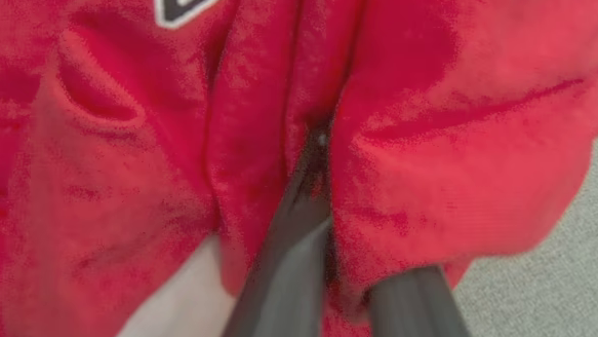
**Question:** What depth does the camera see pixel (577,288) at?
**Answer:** 208 mm

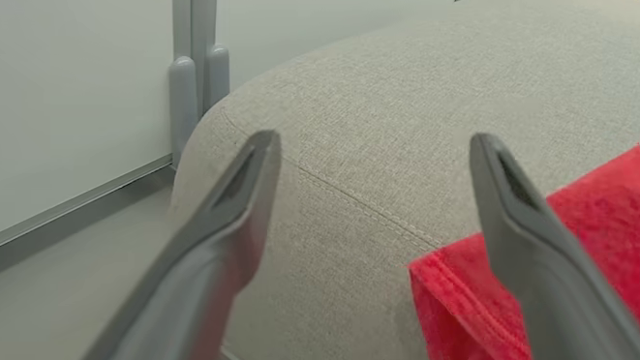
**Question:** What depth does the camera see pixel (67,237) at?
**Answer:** 691 mm

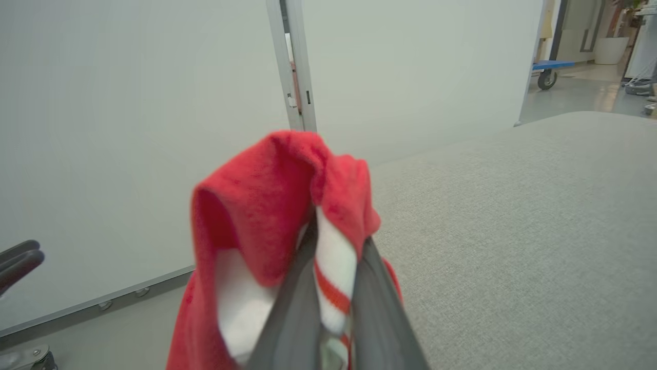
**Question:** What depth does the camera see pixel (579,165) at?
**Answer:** 422 mm

